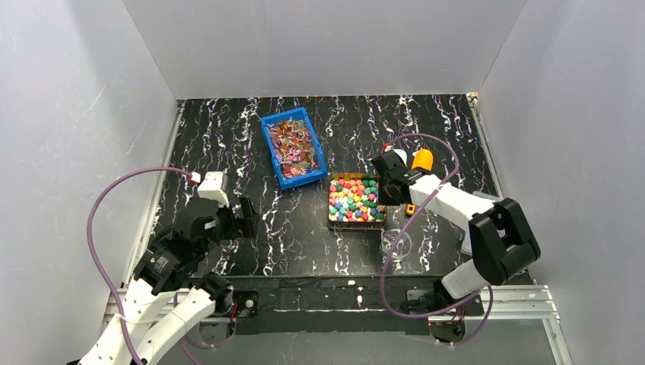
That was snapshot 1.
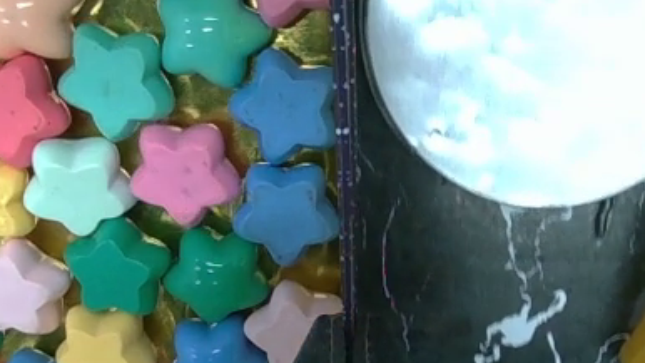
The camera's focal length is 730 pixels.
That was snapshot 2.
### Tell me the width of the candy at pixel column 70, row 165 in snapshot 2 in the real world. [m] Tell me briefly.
Around 0.023 m across.

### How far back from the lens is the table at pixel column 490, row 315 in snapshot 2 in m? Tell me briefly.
Looks like 0.189 m.

